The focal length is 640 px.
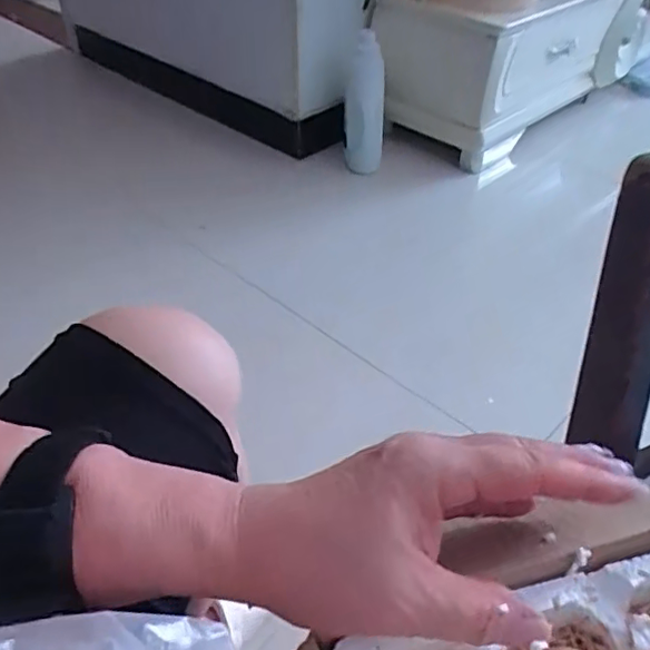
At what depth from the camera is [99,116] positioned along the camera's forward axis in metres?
1.468

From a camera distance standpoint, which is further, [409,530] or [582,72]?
[582,72]

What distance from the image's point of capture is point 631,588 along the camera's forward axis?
268 millimetres

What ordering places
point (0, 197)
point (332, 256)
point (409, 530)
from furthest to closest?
point (0, 197)
point (332, 256)
point (409, 530)

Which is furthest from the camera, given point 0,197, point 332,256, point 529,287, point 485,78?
point 529,287

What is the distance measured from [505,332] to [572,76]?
91.2 centimetres

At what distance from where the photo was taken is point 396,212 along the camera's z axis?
135.2 cm

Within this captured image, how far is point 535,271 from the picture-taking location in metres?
1.956

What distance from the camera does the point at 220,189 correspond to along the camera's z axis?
1.324 meters

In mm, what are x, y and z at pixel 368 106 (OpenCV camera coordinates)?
(86, -428, 1247)

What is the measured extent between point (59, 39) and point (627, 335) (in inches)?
71.70

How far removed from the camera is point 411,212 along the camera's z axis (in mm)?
1364

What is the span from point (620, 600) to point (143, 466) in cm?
20.8

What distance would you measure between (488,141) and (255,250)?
52.4 cm

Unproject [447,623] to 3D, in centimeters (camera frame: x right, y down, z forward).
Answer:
(4.3, 10.4, 22.2)

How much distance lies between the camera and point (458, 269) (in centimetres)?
170.2

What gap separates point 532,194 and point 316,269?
602 millimetres

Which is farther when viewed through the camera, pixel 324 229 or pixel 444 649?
pixel 324 229

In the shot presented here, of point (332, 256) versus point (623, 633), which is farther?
point (332, 256)

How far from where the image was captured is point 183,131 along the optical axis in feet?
4.421

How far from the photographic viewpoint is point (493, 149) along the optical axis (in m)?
1.296

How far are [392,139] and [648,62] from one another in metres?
0.696

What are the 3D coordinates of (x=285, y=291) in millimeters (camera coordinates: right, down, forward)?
(-90, -78, 1457)
